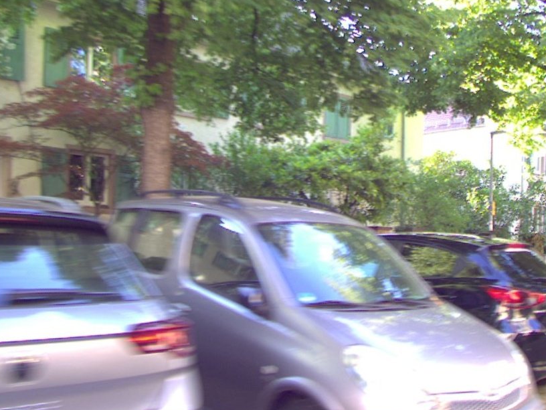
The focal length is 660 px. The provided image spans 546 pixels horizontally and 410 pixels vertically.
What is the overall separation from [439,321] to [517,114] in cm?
2040

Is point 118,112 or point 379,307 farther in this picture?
point 118,112

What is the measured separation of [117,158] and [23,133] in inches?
110

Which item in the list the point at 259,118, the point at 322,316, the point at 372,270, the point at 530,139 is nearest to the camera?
the point at 322,316

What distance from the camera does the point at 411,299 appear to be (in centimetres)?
429

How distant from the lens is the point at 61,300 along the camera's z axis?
8.07 feet

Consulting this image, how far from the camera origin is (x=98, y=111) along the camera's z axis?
13.7 m

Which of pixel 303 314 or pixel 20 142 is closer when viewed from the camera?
pixel 303 314

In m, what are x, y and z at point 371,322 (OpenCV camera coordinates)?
(0.54, 0.62, 3.62)

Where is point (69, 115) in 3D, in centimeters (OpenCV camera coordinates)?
(-395, -166, 1312)

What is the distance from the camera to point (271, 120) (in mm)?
13538

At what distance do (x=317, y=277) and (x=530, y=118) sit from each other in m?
19.5

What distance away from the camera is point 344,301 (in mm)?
3940

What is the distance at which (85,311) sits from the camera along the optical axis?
2475mm

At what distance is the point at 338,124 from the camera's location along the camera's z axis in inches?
877

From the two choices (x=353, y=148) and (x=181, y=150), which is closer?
(x=181, y=150)

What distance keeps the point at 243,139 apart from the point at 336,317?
11.5 metres

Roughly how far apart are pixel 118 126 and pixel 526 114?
1429 centimetres

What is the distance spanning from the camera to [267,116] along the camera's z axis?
13589 mm

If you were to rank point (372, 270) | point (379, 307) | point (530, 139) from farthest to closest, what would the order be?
point (530, 139) > point (372, 270) > point (379, 307)

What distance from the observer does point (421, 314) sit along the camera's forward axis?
13.0ft

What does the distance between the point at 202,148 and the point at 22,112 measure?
3.87 metres

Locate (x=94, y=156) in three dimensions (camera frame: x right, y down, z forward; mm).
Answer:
(-4336, -1115, 16286)
